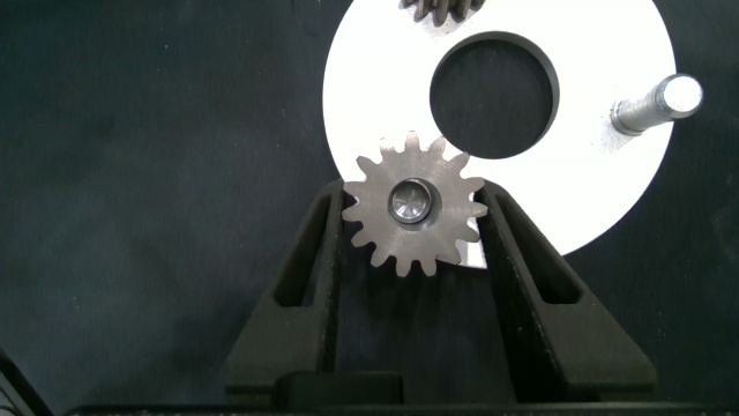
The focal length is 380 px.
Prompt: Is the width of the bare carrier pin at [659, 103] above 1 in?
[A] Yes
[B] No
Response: B

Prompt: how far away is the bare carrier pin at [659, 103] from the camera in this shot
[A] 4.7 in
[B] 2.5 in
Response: A

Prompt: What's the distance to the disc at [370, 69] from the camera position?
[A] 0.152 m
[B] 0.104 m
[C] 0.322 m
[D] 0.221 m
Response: A

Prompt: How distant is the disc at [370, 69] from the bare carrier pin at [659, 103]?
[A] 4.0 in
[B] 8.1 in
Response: A

